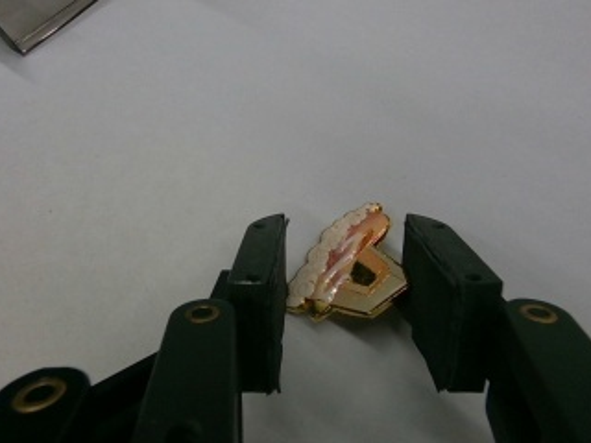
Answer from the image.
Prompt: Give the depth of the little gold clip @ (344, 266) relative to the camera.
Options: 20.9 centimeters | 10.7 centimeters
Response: 10.7 centimeters

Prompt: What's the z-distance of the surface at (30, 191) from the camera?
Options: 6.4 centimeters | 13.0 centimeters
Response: 13.0 centimeters

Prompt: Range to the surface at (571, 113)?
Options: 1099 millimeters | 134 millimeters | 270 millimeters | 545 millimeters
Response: 134 millimeters

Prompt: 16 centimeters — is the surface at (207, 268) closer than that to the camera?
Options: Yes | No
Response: Yes

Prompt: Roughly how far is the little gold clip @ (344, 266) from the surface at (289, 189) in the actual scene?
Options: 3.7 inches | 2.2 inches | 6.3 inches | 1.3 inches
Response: 1.3 inches

